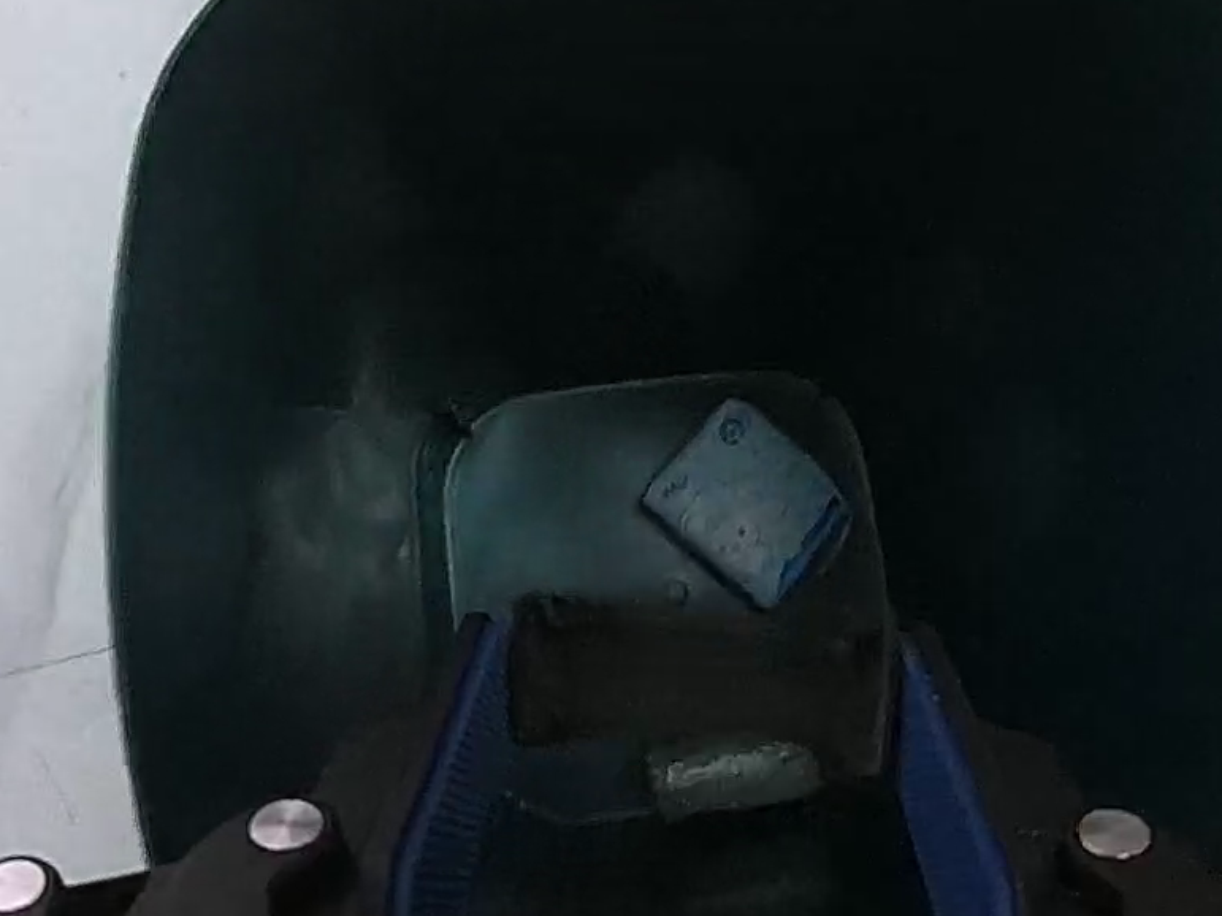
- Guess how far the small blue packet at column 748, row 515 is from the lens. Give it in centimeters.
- around 38.2 centimeters
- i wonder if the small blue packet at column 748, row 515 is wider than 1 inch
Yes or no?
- yes
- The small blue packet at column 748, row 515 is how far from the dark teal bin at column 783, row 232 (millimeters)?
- around 135 millimeters
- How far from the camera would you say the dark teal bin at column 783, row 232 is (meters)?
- around 0.286 meters
